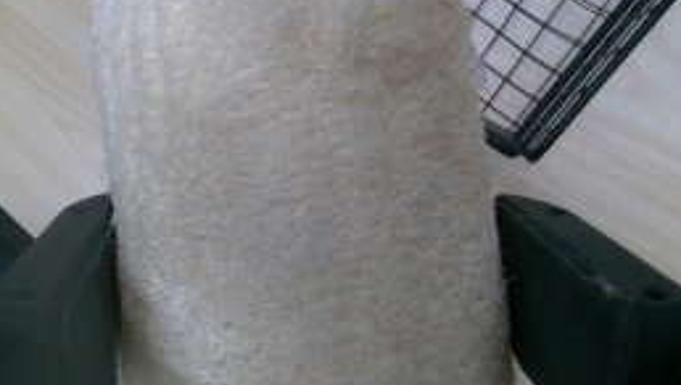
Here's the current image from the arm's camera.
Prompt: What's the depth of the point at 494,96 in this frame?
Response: 9.5 inches.

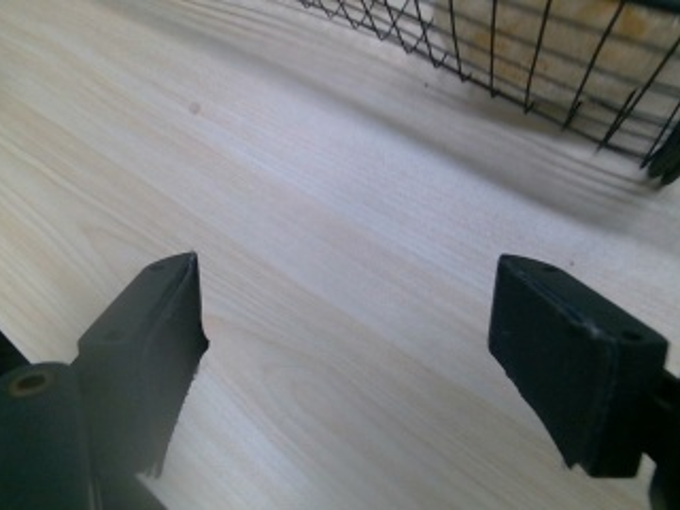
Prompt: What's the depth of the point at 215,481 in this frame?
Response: 7.1 inches.

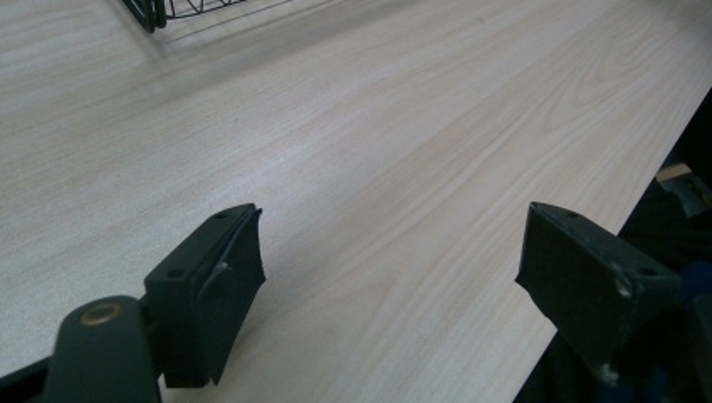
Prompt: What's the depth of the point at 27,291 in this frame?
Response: 4.2 inches.

